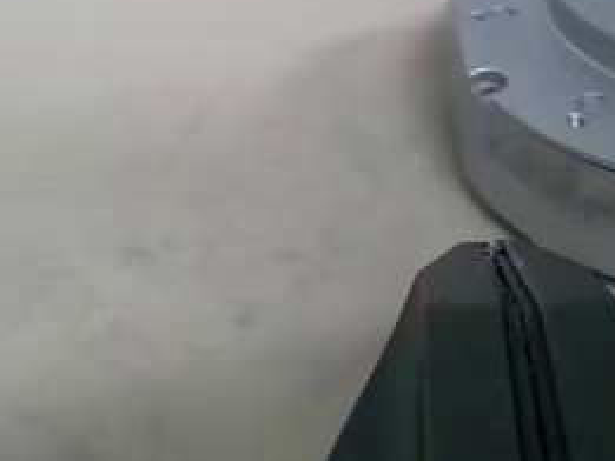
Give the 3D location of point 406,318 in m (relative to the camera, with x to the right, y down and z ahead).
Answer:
(0.009, 0.008, 0.079)

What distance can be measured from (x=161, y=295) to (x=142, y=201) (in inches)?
0.90

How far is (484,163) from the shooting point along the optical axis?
6.16 inches

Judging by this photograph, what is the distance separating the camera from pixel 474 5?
16.2 centimetres

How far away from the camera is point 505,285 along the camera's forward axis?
80mm

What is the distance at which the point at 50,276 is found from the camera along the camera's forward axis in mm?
157

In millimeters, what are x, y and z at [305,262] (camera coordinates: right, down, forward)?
(0, 5, 157)

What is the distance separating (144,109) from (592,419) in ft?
0.457

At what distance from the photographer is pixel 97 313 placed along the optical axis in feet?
0.495

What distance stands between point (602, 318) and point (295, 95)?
124 mm

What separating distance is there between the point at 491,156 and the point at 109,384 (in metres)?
0.070

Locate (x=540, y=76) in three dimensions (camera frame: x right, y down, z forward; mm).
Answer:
(38, -25, 147)

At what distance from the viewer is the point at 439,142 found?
0.583 ft

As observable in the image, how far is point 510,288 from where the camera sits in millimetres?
79

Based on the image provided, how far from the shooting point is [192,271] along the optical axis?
15.7cm

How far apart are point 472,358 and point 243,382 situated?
75 mm

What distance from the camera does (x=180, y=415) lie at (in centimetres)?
13.7
